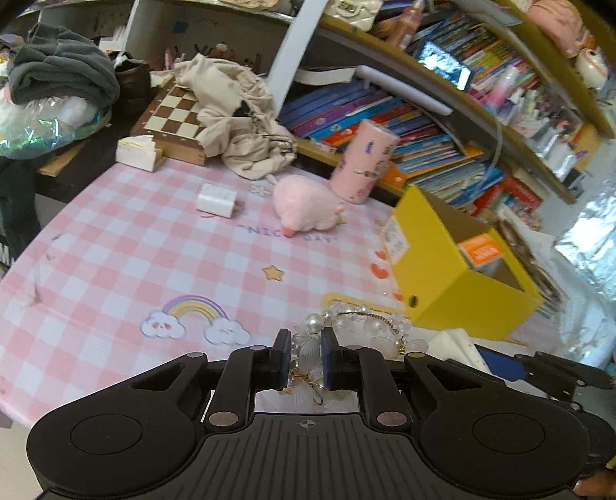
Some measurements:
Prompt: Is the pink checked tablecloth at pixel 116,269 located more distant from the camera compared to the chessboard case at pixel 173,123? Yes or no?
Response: no

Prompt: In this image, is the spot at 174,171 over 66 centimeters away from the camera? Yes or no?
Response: no

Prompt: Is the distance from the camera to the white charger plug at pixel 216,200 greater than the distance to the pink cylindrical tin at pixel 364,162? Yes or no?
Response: no

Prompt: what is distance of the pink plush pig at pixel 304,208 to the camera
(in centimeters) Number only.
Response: 38.9

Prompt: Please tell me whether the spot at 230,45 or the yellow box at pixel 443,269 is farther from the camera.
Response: spot at 230,45

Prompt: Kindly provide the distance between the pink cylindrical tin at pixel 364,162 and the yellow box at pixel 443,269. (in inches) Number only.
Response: 11.0

